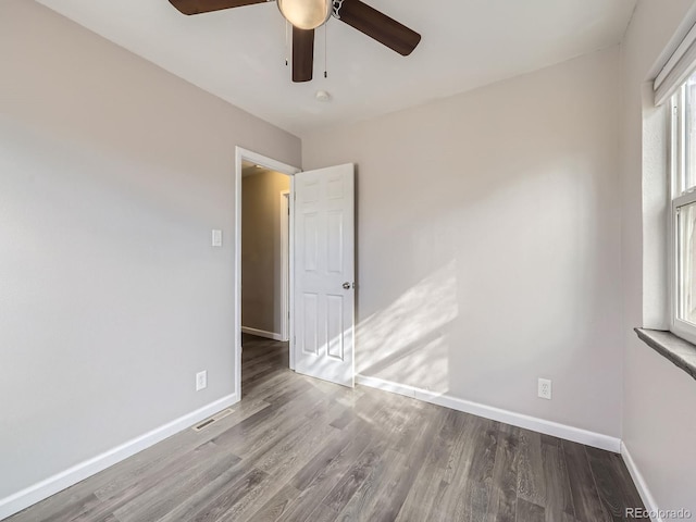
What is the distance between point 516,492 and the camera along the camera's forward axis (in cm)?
153

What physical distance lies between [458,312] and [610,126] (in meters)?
1.50

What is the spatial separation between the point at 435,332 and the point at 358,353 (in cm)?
78

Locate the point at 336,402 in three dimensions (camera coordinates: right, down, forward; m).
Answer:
(-0.09, 1.16, 2.47)

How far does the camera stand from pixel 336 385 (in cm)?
280

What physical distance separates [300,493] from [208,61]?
260cm

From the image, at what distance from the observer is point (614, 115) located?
1803 millimetres

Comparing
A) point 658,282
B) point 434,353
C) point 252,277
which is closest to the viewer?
point 658,282

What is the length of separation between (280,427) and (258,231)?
2.98 m

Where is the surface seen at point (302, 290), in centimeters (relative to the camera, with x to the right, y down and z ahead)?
(-46, 30, 306)

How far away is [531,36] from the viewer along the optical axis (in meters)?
1.72

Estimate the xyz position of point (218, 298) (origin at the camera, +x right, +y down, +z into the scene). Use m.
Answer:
(-1.01, 0.29, 2.35)

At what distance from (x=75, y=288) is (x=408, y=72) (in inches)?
95.0

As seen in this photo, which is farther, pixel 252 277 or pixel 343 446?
pixel 252 277

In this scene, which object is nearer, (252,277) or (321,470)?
(321,470)

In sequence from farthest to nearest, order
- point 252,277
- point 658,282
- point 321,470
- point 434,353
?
point 252,277 → point 434,353 → point 321,470 → point 658,282

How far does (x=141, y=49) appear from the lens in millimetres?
1839

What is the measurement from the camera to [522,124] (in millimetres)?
2072

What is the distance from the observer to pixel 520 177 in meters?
2.08

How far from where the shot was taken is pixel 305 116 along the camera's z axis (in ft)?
8.95

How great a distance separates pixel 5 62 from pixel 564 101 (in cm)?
304

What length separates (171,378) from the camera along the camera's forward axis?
6.74 feet
